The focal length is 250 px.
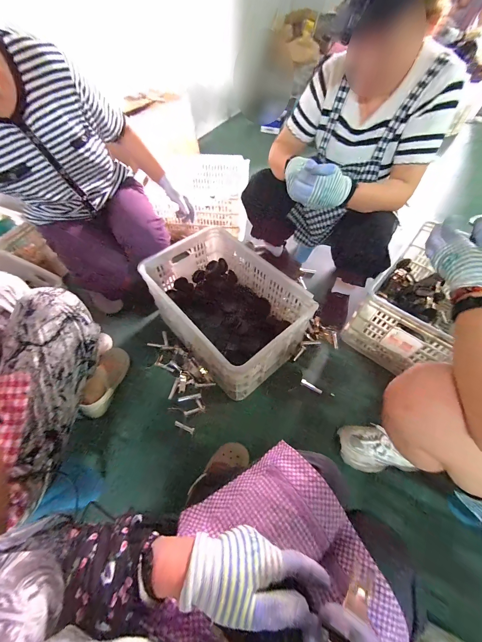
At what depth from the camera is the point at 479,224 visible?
1.462ft

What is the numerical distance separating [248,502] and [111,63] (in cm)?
218.1

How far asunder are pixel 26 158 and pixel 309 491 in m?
1.141

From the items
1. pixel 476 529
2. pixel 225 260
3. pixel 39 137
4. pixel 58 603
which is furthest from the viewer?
pixel 225 260

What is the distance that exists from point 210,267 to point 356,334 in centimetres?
66.5

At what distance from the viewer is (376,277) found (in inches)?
33.50

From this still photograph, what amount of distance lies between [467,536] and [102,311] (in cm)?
139.8

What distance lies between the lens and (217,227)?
98.5cm

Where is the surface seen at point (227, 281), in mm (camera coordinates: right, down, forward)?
(-61, -182, 1127)

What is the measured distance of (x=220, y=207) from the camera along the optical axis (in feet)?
4.066

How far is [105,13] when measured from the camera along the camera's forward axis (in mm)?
1338

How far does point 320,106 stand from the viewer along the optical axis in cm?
78.9

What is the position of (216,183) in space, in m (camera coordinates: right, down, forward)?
(-0.144, -0.820, 1.472)

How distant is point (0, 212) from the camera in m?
1.002

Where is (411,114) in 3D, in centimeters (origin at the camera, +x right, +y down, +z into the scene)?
(46.9, -56.8, 67.8)

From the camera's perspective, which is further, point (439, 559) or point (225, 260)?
point (225, 260)

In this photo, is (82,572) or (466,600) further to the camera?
(466,600)

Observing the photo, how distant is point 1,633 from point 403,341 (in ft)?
3.239

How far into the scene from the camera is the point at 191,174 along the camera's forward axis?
1.489m

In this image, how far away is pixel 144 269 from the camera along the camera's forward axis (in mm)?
857

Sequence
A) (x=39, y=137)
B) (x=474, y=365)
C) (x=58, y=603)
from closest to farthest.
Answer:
1. (x=58, y=603)
2. (x=474, y=365)
3. (x=39, y=137)

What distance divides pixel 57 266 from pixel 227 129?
6.091 ft

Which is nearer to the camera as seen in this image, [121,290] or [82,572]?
[82,572]
